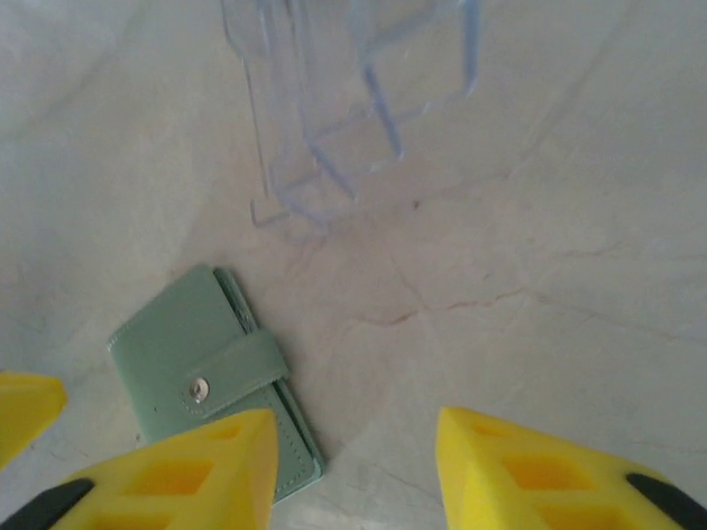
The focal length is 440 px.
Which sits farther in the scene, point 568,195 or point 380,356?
point 380,356

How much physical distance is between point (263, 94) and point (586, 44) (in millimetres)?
139

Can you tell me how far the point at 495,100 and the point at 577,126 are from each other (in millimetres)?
31

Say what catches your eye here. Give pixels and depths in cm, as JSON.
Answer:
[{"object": "card holder", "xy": [202, 375], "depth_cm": 18.5}]

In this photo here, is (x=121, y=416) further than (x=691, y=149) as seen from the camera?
Yes

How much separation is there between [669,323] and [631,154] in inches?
2.21

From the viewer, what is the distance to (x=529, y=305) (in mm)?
154

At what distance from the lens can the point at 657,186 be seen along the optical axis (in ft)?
0.466

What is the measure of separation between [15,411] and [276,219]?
0.132 m

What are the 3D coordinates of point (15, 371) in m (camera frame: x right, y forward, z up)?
(-0.217, 0.277, -0.068)

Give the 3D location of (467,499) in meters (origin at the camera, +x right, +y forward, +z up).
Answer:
(0.018, 0.071, -0.038)

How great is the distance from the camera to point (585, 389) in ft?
0.474

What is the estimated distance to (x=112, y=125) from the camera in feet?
0.852

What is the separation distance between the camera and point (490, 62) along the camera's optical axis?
0.551 ft

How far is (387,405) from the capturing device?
17.2 centimetres

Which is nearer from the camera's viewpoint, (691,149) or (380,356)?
(691,149)

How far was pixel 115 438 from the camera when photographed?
0.233 m

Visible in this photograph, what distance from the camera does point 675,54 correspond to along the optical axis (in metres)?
0.143
